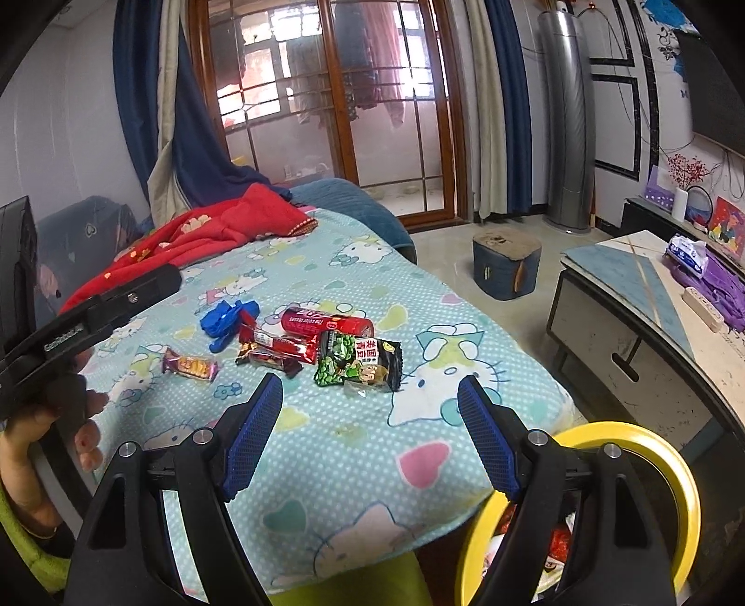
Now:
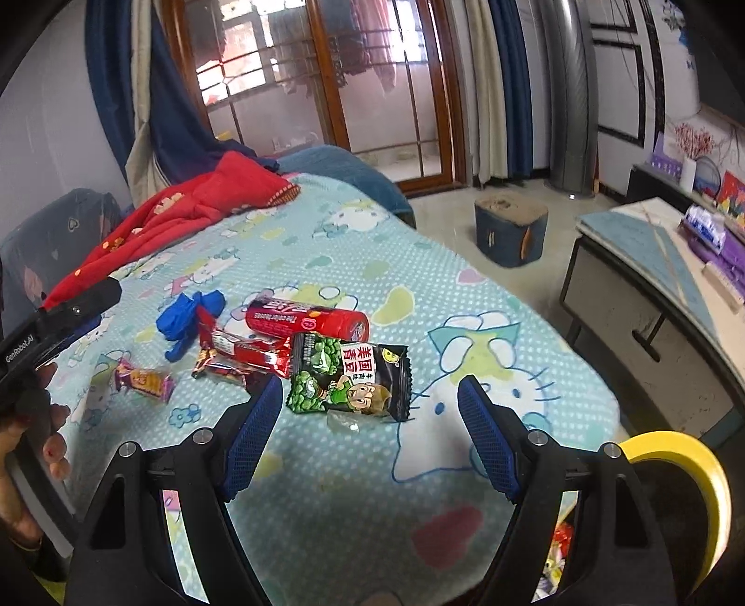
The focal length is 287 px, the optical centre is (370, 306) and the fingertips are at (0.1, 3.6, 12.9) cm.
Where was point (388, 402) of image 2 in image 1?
[386, 376]
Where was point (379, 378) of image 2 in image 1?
[381, 361]
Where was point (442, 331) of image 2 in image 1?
[425, 334]
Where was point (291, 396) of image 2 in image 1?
[317, 374]
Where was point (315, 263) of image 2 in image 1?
[332, 285]
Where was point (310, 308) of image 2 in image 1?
[332, 315]
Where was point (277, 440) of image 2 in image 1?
[305, 404]
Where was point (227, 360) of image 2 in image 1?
[267, 350]
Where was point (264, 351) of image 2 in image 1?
[297, 344]
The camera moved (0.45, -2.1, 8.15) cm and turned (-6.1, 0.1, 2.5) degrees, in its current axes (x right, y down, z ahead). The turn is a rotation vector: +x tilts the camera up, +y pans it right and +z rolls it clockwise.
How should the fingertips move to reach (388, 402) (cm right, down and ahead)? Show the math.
Same point in image 1: (386, 376)
Lens distortion: small
Corrected for the turn = (386, 376) rotated by (6.1, -0.1, -2.5) degrees = (388, 344)
Disparity in y = 344 - 402 = -58 px
Pixels from centre = 344 - 306 = 38 px
Depth = (focal length * move down - pixels from centre * move ahead) / disparity = (287 * (-2.1) - 38 * 8.15) / (-58) = (-602.7 - 309.7) / (-58) = -912.4 / (-58) = 15.7 cm
Right of the camera ~ 1.0 cm
Down from the camera ~ 5.5 cm
From the fingertips = (right, down, depth) - fingertips = (1.0, 5.5, 15.7) - (0.1, 3.6, 12.9) = (0.9, 1.9, 2.8) cm
Is that point where the fingertips would close? no
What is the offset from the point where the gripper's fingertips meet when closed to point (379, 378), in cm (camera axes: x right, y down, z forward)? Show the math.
Same point in image 1: (381, 361)
Lens distortion: small
Corrected for the turn = (381, 361) rotated by (6.1, -0.1, -2.5) degrees = (382, 329)
Disparity in y = 329 - 378 = -49 px
Pixels from centre = 329 - 306 = 23 px
Depth = (focal length * move down - pixels from centre * move ahead) / disparity = (287 * (-2.1) - 23 * 8.15) / (-49) = (-602.7 - 187.45) / (-49) = -790.15 / (-49) = 16.1 cm
Right of the camera = (x - centre x) * depth / focal length = (379 - 370) * 16.1 / 287 = 0.5 cm
Down from the camera = (y - centre y) * depth / focal length = (378 - 306) * 16.1 / 287 = 4.0 cm
From the fingertips = (right, down, depth) - fingertips = (0.5, 4.0, 16.1) - (0.1, 3.6, 12.9) = (0.4, 0.4, 3.2) cm
Is that point where the fingertips would close? no
